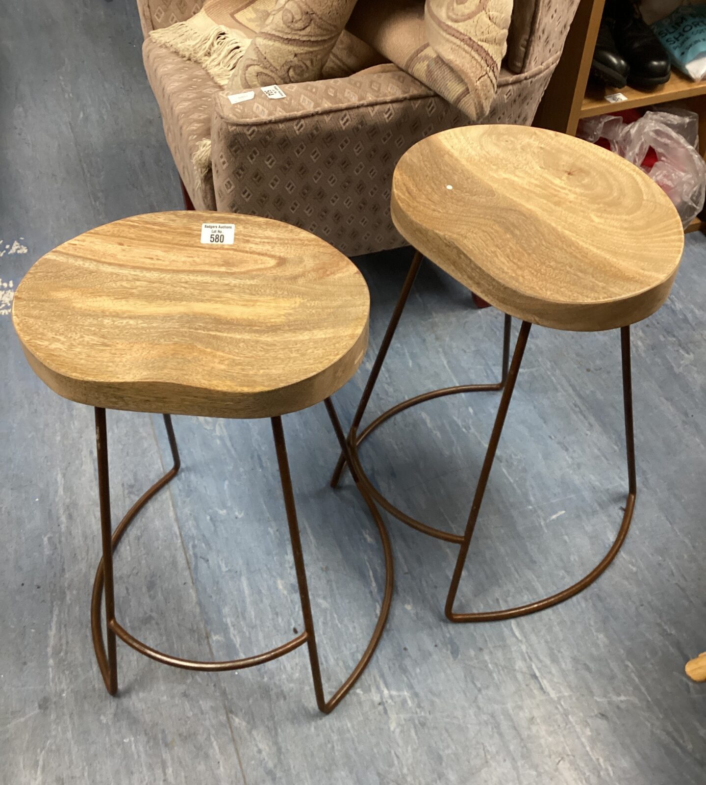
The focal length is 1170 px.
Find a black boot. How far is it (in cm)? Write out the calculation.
Position in the image: (608, 57)
Opposite edges: (603, 15), (613, 86)
Apparent span = √((613 − 603)² + (86 − 15)²) = 72 px
Real span ≈ 13.9 cm
Distance = focal length × real span / apparent span = 1170 × 13.9 / 72 = 225.9 cm
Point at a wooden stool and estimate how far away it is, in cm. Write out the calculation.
Position in the image: (197, 361)
Opposite edges: (158, 216), (322, 710)
Apparent span = √((322 − 158)² + (710 − 216)²) = 521 px
Real span ≈ 63.5 cm
Distance = focal length × real span / apparent span = 1170 × 63.5 / 521 = 142.6 cm
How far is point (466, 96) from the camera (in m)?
1.814
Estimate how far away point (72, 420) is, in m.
2.063
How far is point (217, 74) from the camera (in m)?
2.197
